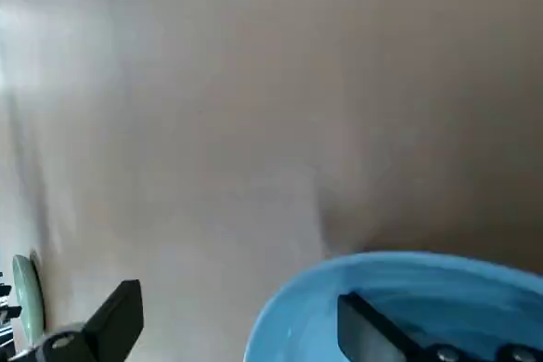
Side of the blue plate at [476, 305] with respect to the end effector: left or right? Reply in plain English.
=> Hmm, right.
